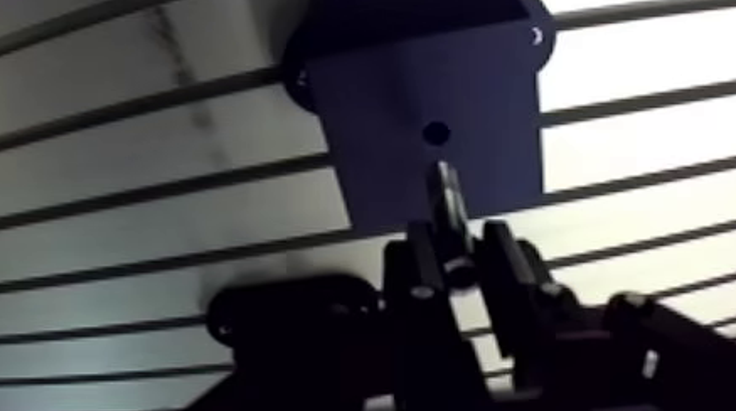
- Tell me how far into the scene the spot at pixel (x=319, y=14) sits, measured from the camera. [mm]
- 227 millimeters.
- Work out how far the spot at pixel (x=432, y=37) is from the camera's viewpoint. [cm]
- 19.7 centimeters.
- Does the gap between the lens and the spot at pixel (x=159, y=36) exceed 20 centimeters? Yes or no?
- Yes.
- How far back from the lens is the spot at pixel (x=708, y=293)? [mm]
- 389 millimeters.
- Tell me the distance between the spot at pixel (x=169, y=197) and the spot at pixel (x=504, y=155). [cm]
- 18.0 centimeters.
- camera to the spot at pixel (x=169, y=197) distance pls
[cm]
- 32.3 centimeters.
